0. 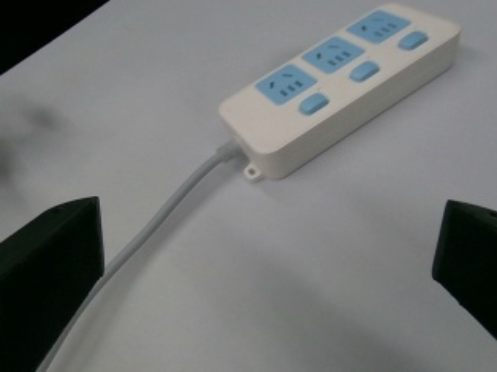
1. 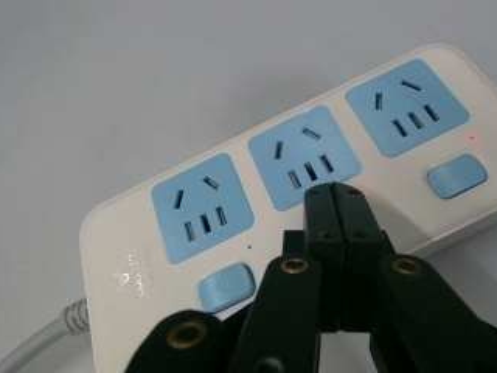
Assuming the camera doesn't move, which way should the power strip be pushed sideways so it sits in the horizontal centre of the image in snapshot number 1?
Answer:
Left.
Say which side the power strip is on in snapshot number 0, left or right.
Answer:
Right.
